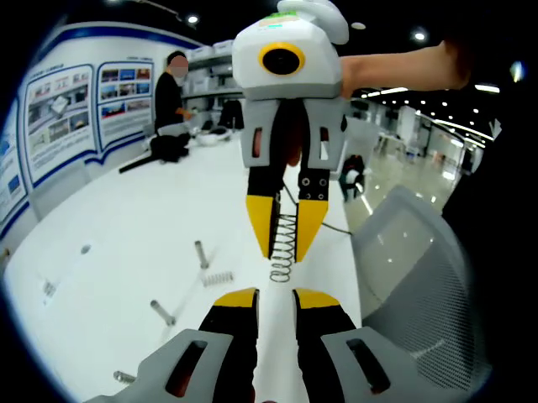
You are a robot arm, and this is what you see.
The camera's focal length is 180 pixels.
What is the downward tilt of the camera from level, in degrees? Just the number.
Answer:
31
